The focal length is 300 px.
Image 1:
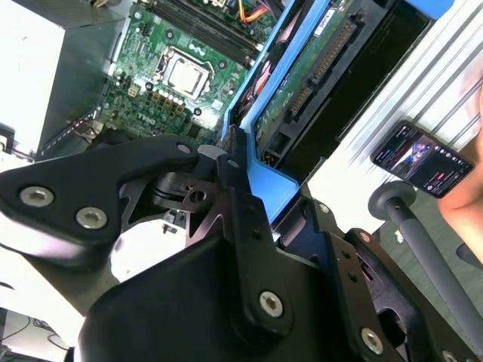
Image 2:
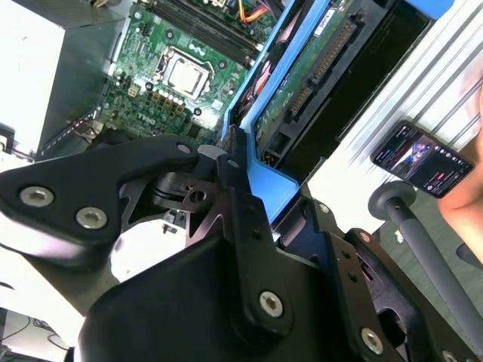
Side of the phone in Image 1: right.
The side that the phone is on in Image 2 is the right.
